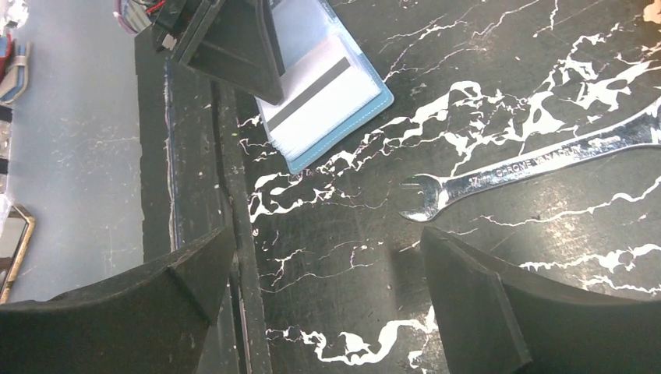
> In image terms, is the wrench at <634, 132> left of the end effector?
Nope.
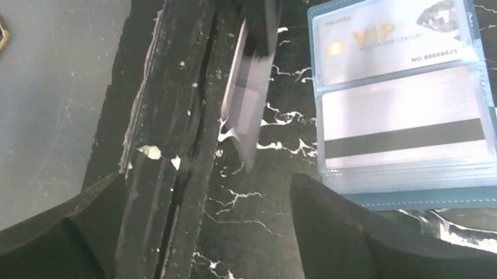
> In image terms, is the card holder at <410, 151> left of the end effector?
Nope.
